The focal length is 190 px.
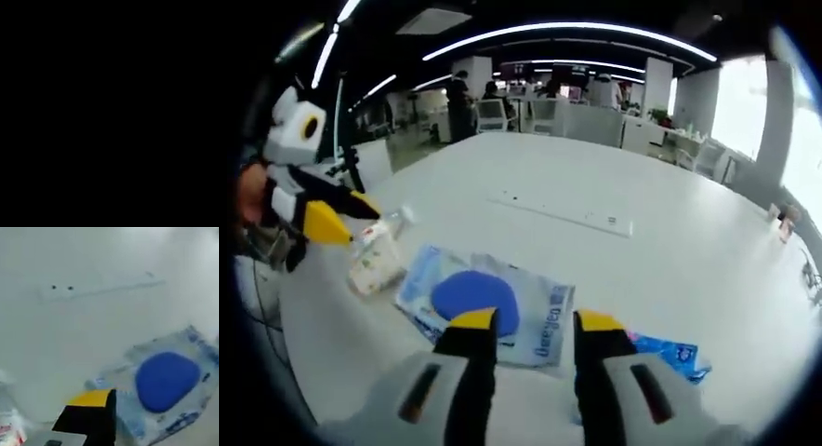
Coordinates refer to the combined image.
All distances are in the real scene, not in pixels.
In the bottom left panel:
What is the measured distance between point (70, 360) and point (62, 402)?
0.062 m

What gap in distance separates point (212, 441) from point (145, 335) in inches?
7.87

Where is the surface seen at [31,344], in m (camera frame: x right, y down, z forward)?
(-0.119, 0.015, 0.275)

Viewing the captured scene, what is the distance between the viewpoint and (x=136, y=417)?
0.219 meters

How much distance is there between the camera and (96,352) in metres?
0.285

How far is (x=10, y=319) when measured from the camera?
0.295 meters

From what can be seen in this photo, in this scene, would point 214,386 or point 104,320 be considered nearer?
point 214,386

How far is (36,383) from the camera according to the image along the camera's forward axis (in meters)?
0.241

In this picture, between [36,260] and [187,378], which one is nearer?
[187,378]

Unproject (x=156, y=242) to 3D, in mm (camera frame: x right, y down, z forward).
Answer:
(146, -314, 573)

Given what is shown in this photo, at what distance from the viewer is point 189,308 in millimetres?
381

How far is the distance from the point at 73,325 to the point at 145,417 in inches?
6.95

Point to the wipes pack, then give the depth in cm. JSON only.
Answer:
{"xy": [163, 384], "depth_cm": 25.0}

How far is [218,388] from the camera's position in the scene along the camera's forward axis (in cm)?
26.3

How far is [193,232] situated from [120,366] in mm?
812

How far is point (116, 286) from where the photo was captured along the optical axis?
38.8cm

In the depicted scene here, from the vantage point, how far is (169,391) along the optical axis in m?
0.244

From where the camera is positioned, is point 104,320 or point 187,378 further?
point 104,320
